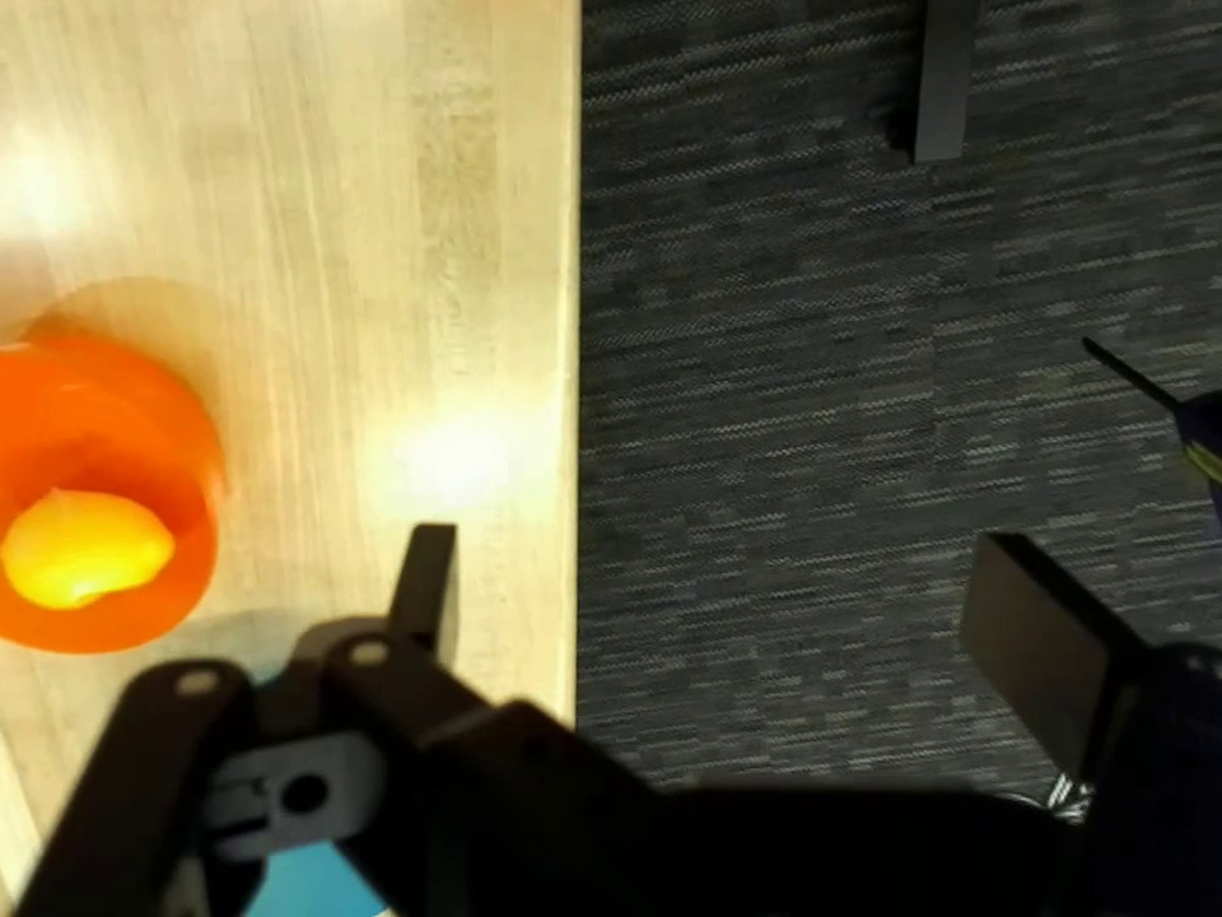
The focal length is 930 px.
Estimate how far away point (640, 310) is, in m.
1.477
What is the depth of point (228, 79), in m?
0.296
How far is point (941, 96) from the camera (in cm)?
123.9
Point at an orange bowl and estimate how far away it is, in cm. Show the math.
Pixel: (38, 415)
Edges: (42, 336), (42, 648)
Size in pixels = 648 - 336 = 312 px
Physical size ~ 11.6 cm
Distance from the camera = focal length * physical size / size in pixels = 930 * 11.6 / 312 = 34.6 cm
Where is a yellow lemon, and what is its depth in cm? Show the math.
Pixel: (89, 545)
Edges: (65, 491), (103, 594)
Size in pixels = sqrt((103 - 65)**2 + (594 - 491)**2) = 110 px
Physical size ~ 4.0 cm
Distance from the camera = focal length * physical size / size in pixels = 930 * 4.0 / 110 = 33.8 cm
